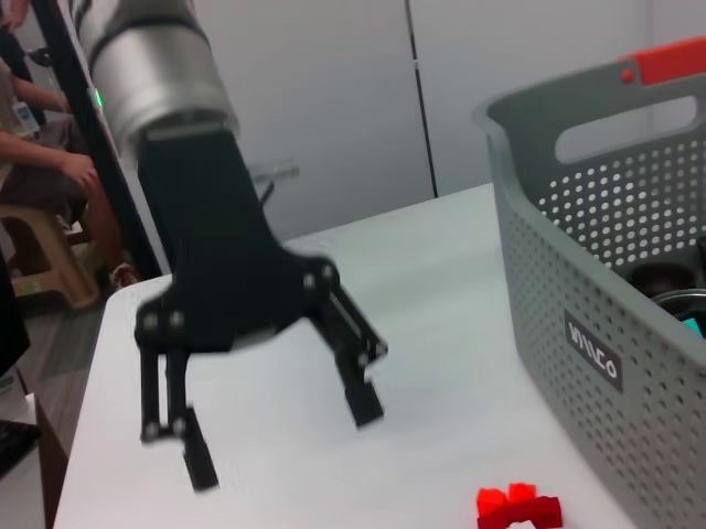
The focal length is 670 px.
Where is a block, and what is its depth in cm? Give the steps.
Location: (519, 509)
Opposite edges: (477, 505), (559, 505)
Apparent span = 559 - 477 = 82 px
Actual span: about 4.6 cm
Depth = focal length * actual span / apparent span = 670 * 4.6 / 82 = 37.6 cm
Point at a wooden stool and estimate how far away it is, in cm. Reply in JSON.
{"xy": [50, 249], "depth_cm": 231.1}
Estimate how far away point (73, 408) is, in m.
1.913
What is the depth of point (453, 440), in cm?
45.6
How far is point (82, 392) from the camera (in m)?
1.963
